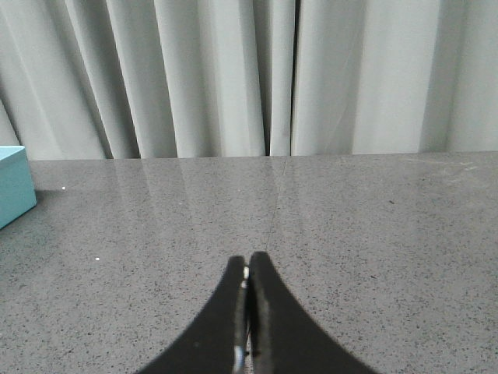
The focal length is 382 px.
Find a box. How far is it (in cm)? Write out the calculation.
Location: (14, 187)
Opposite edges: (18, 146), (18, 217)
Size in pixels = 217 - 146 = 71 px
Actual size: about 11.4 cm
Distance = focal length * actual size / size in pixels = 382 * 11.4 / 71 = 61.3 cm
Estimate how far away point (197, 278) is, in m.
0.443
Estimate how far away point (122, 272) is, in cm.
46.6
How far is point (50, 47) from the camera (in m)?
0.744
